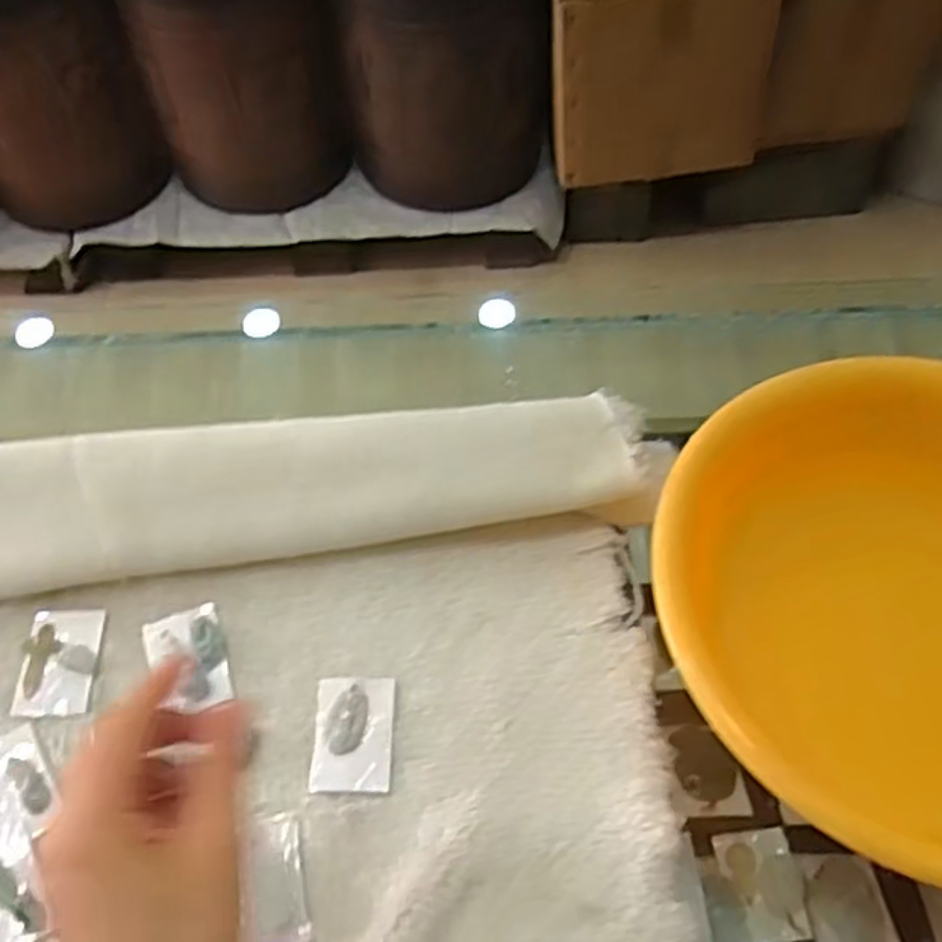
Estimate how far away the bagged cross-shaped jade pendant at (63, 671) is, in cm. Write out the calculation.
Endpoints: (70, 610), (48, 718)
Actual size: about 6.5 cm
Size in pixels = sqrt((70 - 48)^2 + (718 - 610)^2) = 110 px
Focal length: about 890 px
Depth = focal length * actual size / size in pixels = 890 * 6.5 / 110 = 52.6 cm
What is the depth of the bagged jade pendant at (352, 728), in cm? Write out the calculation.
Endpoints: (352, 678), (352, 794)
Actual size: about 6.5 cm
Size in pixels = 794 - 678 = 116 px
Depth = focal length * actual size / size in pixels = 890 * 6.5 / 116 = 49.9 cm
